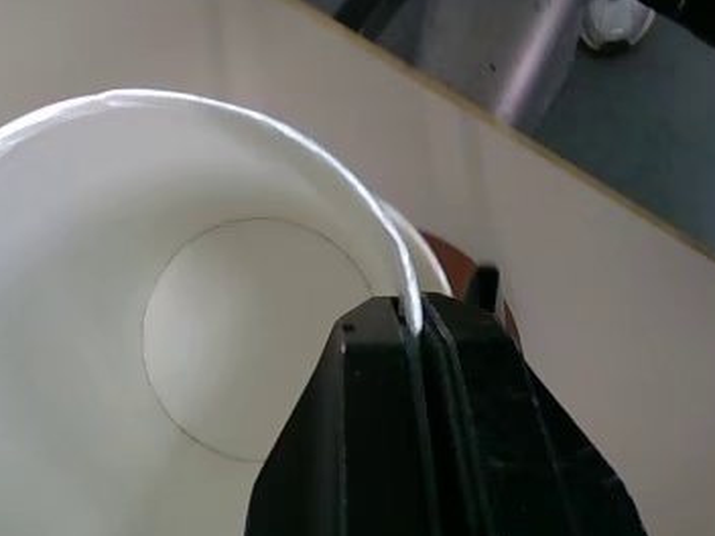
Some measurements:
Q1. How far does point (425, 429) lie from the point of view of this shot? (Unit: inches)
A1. 2.7 in

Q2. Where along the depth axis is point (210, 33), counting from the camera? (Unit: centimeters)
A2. 32.0 cm

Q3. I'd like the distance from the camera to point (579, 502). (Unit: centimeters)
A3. 6.4 cm

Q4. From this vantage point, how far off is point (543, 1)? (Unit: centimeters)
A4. 46.5 cm

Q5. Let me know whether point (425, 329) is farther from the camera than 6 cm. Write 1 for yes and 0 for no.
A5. 1

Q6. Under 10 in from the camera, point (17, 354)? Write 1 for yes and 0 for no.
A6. 1

